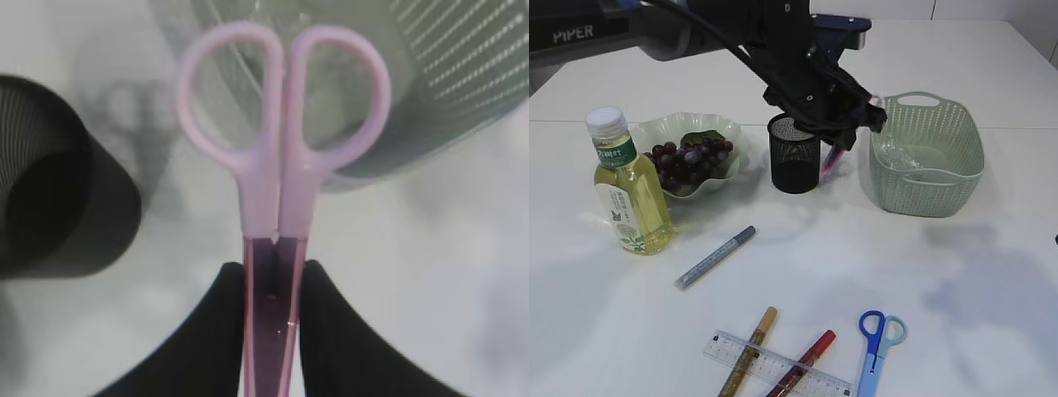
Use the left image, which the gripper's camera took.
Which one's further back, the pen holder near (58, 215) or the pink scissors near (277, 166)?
pen holder
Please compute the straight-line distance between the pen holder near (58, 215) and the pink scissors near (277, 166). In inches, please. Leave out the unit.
7.8
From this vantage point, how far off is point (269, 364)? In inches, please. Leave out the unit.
4.5
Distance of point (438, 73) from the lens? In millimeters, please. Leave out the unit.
276
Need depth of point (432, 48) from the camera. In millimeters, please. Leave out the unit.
278
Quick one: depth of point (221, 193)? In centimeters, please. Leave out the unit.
26.9
